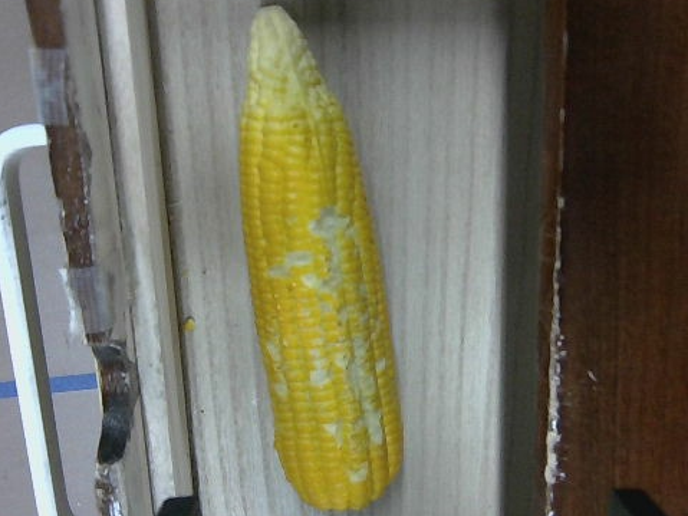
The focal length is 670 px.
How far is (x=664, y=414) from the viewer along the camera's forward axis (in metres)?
0.21

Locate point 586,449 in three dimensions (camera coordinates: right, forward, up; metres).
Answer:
(0.078, 0.212, -0.061)

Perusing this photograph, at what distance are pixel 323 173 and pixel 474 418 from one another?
0.14 meters

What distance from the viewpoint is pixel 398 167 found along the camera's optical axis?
0.28 m

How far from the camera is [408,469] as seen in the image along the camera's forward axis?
0.31 m

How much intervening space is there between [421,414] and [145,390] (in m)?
0.13

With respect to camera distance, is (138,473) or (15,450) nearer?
(138,473)

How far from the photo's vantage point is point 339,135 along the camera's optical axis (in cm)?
23.7

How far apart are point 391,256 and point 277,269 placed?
0.07 metres

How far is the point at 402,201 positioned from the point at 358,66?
2.26 inches

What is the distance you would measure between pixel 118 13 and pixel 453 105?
13.2 centimetres

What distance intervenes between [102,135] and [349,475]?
149 millimetres

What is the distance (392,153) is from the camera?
0.28m

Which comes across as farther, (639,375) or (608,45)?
(639,375)

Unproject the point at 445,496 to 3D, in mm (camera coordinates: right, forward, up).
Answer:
(49, 316, -114)

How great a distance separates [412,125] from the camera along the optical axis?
0.27 m

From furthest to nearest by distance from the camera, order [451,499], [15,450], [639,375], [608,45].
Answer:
1. [15,450]
2. [451,499]
3. [639,375]
4. [608,45]

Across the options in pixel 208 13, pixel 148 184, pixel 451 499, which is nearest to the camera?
pixel 148 184

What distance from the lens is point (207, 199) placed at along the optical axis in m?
0.27

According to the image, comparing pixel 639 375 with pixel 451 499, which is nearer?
pixel 639 375

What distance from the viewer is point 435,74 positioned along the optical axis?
0.27 m

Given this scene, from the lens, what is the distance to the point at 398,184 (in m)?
0.28

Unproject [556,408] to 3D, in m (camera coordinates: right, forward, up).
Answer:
(0.067, 0.208, -0.047)
